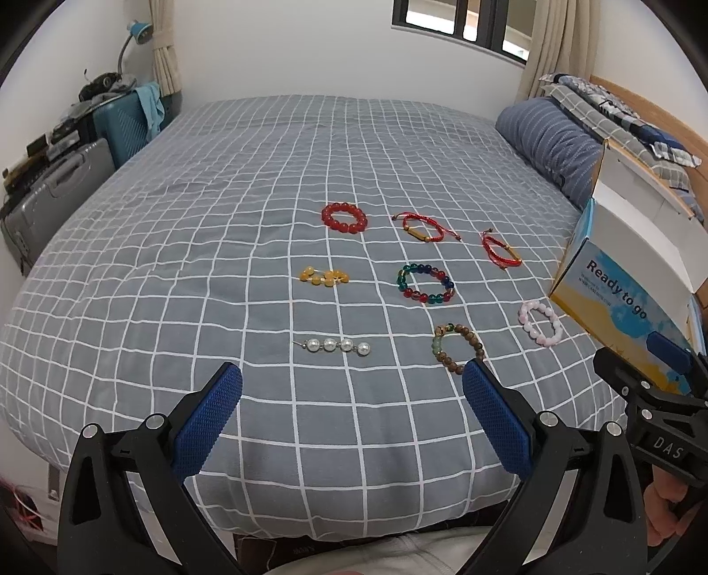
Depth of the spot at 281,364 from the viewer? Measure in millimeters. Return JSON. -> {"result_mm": 232}
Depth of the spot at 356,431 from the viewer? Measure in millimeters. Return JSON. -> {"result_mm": 198}
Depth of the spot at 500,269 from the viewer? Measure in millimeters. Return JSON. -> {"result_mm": 345}
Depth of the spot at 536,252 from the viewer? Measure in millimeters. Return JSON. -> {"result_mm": 389}
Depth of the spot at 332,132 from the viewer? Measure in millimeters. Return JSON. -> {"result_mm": 752}
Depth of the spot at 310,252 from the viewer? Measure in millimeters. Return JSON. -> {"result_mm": 334}
